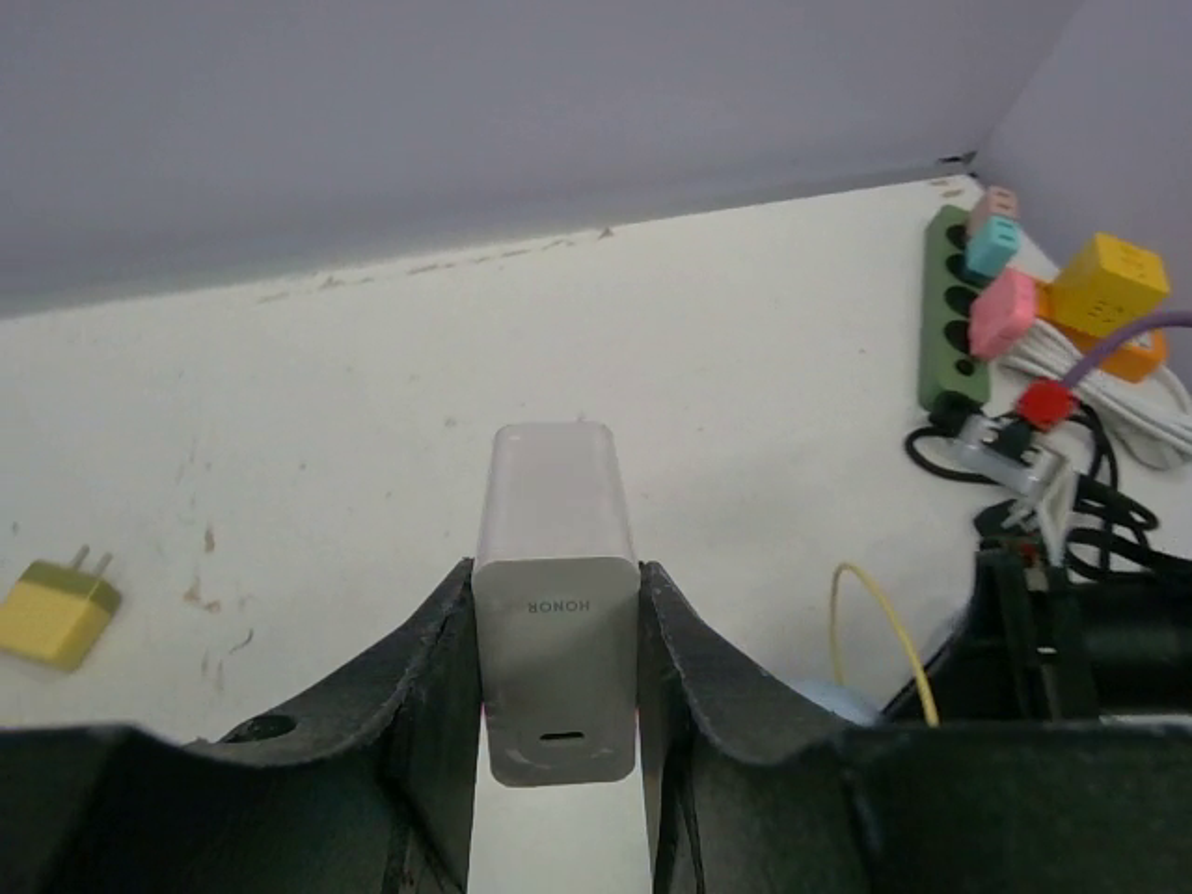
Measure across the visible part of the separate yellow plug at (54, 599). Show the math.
True span ≈ 4.6 cm
Edges: (21, 577), (101, 632)
Apparent span = √((101 − 21)² + (632 − 577)²) = 97 px
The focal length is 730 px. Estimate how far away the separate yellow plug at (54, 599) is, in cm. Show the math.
Depth = focal length × true span ÷ apparent span = 730 × 4.6 ÷ 97 = 34.6 cm
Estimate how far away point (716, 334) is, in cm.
58.5
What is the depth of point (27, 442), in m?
0.428
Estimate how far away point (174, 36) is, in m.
0.412
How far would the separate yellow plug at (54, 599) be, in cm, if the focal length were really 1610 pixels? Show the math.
Depth = focal length × true span ÷ apparent span = 1610 × 4.6 ÷ 97 = 76.4 cm
